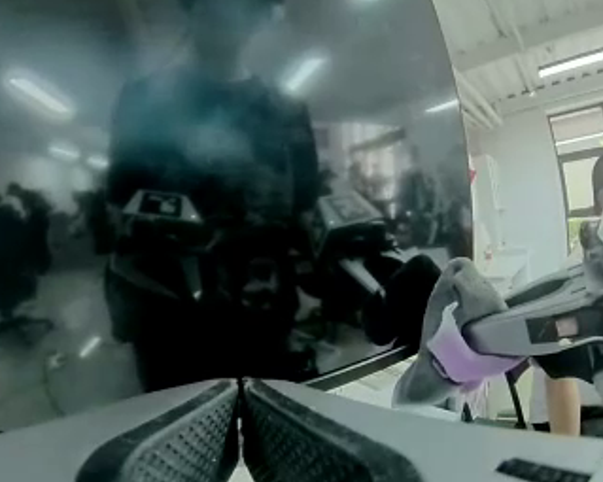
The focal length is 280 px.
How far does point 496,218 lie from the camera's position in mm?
2786

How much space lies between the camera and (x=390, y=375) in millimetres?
913

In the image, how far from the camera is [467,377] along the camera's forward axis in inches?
8.90

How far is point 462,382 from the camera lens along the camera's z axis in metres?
0.231

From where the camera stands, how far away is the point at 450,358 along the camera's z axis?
0.229 metres

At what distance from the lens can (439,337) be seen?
0.232 meters

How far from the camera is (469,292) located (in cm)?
22.5
